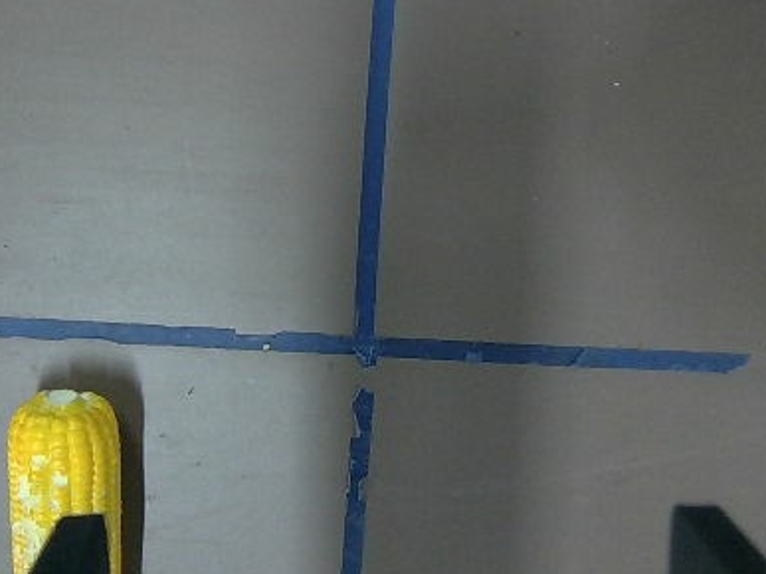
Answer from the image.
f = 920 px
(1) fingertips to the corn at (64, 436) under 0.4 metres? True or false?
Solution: true
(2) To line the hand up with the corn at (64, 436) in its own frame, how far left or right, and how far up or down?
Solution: left 0.121 metres, then down 0.071 metres
